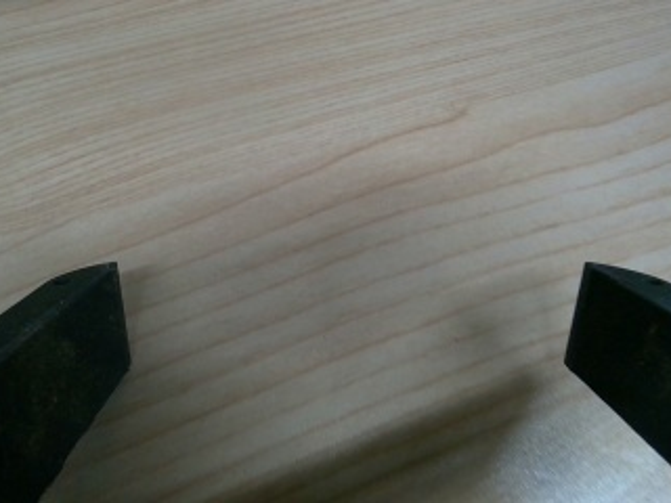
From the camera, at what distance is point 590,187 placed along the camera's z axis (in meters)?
0.180

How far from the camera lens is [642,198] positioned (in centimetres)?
18.0

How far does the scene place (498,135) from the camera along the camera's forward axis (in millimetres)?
184

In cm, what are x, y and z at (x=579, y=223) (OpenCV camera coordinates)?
(9.0, -1.1, 17.6)

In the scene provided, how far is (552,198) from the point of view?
17.8 centimetres

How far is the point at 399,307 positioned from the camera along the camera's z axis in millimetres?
155

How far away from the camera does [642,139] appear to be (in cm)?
18.8

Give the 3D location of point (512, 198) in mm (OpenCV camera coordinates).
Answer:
(66, -20, 176)

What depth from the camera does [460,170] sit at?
178 mm

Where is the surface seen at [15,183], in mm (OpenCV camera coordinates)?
(-105, -22, 141)

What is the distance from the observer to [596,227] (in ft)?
0.577

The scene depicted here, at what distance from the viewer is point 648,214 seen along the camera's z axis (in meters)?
0.178
